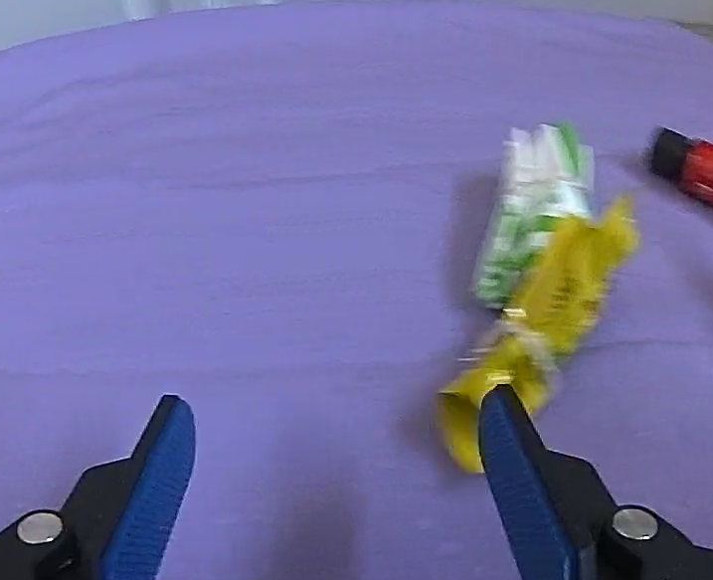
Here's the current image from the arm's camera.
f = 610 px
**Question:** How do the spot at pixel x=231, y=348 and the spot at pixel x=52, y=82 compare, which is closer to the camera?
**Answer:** The spot at pixel x=231, y=348 sits closer.

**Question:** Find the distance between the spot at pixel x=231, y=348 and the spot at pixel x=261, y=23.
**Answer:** Best guess: 251 millimeters.

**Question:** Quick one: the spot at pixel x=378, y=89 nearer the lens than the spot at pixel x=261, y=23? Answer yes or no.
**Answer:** Yes

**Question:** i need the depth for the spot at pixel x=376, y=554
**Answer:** Close to 140 millimeters.

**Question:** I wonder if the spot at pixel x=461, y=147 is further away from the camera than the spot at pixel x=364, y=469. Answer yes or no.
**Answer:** Yes

